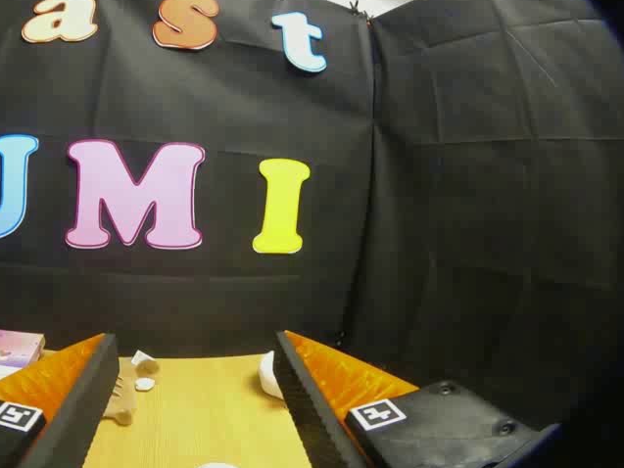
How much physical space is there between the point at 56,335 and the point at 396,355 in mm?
1016

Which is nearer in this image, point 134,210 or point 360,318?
point 134,210

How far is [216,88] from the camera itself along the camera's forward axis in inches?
31.59

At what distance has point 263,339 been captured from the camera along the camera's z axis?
930 millimetres

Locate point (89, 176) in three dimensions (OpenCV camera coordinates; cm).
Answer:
(-53.6, -16.0, 63.8)

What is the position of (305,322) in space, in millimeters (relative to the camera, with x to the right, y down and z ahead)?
(-7, 324, 1007)

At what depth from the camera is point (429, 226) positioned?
975 millimetres

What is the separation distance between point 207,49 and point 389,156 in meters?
0.725

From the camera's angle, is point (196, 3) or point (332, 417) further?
point (196, 3)

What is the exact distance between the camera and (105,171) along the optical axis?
25.93 inches

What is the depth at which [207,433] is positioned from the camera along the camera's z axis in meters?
0.453

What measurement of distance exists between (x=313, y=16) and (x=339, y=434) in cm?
137.2

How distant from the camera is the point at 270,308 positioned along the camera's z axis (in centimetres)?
93.4

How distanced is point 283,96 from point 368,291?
770 millimetres

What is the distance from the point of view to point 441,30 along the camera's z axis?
918 millimetres

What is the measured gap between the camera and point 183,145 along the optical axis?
760mm

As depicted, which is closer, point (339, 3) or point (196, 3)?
point (196, 3)

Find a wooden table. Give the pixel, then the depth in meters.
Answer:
(194,431), 0.450 meters
